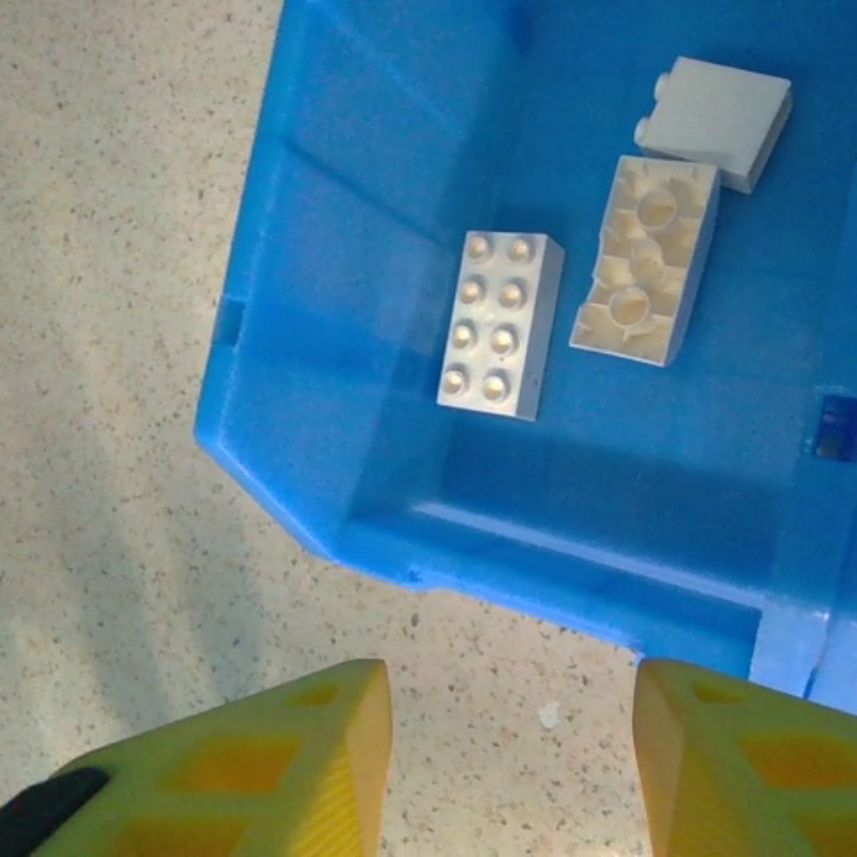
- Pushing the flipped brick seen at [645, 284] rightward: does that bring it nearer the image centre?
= no
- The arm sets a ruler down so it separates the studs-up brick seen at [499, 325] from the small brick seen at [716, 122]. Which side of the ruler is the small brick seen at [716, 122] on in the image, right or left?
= right
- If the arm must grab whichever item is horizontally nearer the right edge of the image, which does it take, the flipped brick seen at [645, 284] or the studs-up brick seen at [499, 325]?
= the flipped brick
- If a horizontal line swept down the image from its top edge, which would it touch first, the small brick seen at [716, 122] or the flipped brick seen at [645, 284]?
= the small brick
